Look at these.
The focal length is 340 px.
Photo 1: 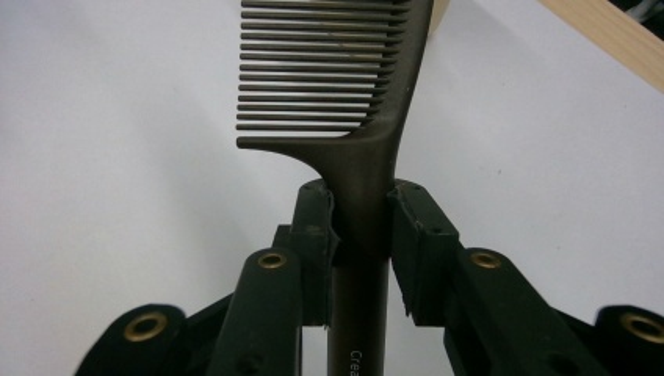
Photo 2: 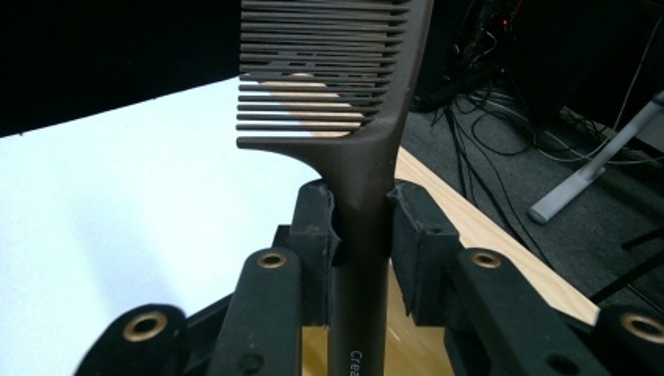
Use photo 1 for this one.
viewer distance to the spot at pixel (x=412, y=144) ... 22.6 cm.
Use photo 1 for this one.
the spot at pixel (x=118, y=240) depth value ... 18.9 cm.
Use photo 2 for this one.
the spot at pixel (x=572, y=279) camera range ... 106.7 cm.
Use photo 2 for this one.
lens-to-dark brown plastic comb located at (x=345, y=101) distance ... 9.3 cm.
